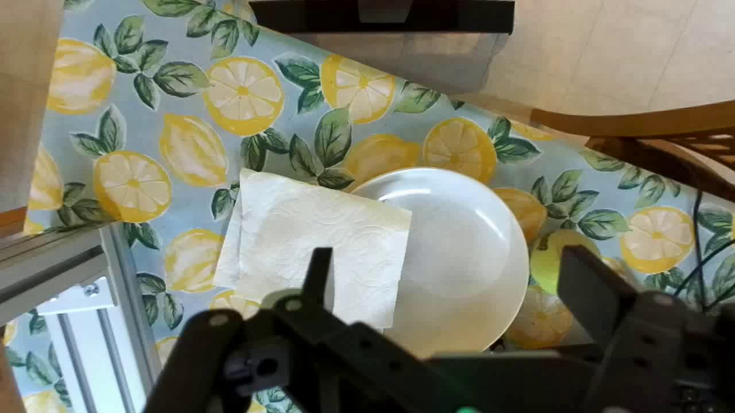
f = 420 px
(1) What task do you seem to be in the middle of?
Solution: Handling items on a table
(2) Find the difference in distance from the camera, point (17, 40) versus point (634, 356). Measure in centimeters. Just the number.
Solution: 109.0
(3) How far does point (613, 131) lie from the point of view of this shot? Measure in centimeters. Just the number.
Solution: 74.7
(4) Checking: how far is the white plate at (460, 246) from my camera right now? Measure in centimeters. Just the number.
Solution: 43.4
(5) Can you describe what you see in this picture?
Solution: A black gripper is over a table with a lemon-patterned tablecloth, where a white plate sits beside a folded paper towel and a yellow-green round object, with part of a wooden chair nearby.
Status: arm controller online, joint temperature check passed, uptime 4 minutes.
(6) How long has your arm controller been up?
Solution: My arm controller has been up for 4 minutes.
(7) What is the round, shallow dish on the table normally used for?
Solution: Serving or holding food
